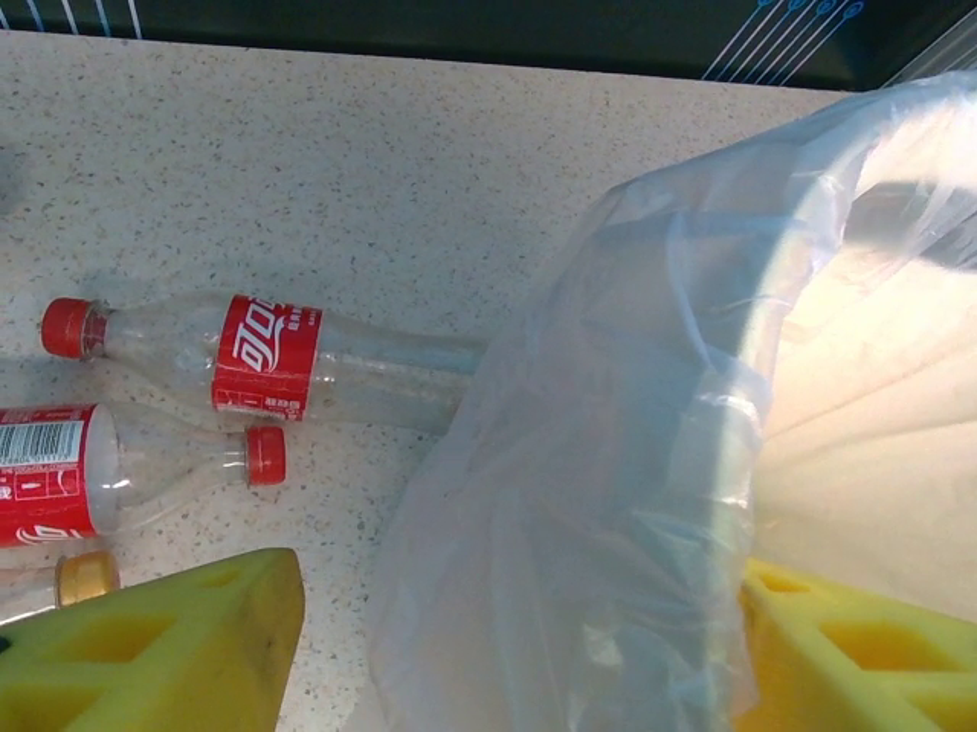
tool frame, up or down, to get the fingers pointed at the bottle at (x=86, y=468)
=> Down.
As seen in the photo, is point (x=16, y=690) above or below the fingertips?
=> Below.
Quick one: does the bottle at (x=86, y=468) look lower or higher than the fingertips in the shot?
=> Higher.
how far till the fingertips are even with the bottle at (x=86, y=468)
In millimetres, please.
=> 133 mm.
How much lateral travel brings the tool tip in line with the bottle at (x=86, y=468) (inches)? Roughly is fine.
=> Left: 7 in.
